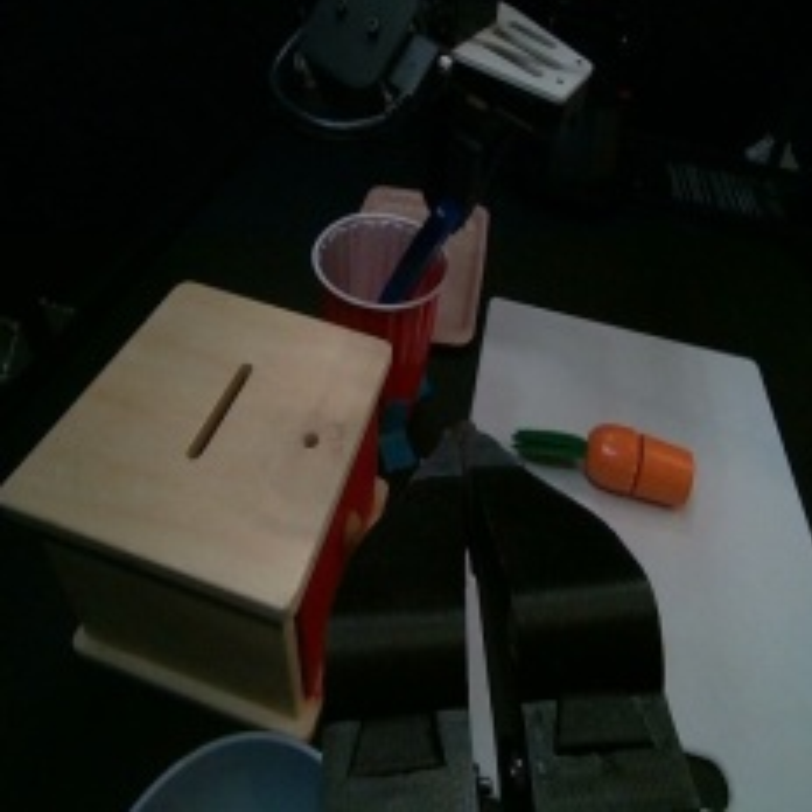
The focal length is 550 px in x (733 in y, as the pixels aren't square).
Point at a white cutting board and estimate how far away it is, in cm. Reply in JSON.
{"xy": [761, 677], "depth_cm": 36.9}
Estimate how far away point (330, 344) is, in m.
0.345
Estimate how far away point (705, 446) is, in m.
0.506
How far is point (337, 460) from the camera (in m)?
0.294
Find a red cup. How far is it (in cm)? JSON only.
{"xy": [351, 260], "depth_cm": 45.3}
